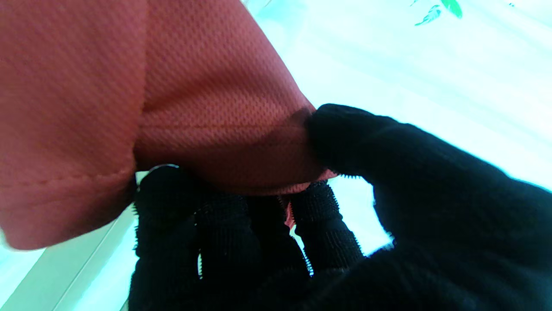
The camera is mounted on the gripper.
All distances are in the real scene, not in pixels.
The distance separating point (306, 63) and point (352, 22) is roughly 221 millimeters.
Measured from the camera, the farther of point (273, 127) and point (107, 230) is point (107, 230).
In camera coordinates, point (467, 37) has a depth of 709 millimeters.
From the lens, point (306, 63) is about 580 millimeters away.
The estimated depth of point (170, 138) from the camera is 82 millimeters.
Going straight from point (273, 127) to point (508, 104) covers 845 millimeters.
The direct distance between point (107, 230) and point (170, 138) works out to 364 millimeters.
